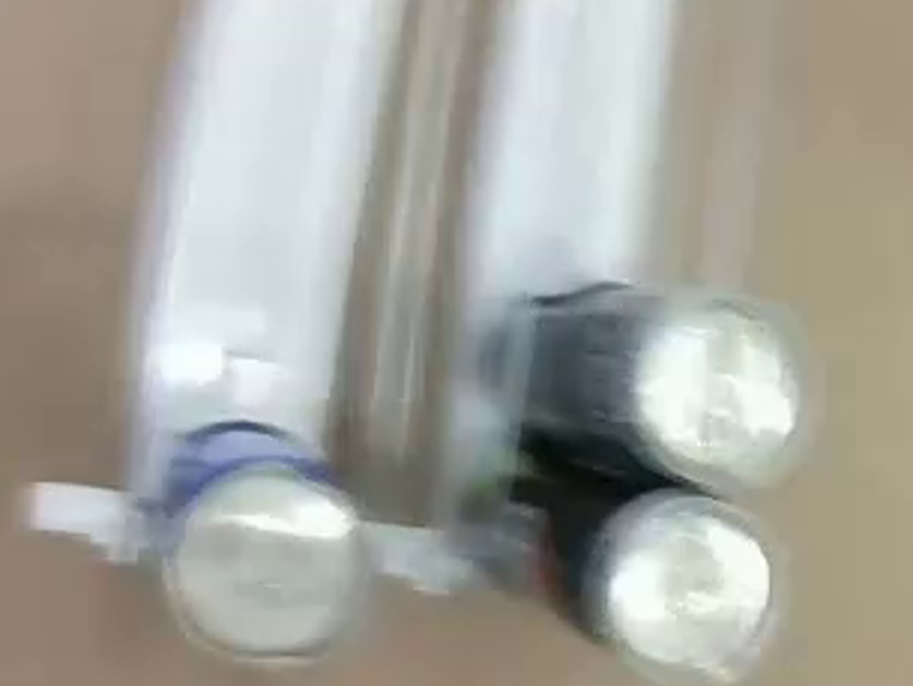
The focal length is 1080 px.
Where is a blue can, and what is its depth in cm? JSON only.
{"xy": [258, 552], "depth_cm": 25.5}
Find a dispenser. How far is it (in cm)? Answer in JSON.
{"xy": [360, 40], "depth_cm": 38.3}
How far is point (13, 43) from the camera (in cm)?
33.3
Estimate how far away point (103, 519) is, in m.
0.366
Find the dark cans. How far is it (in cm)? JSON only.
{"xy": [681, 576], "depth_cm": 30.0}
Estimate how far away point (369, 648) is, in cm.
41.6
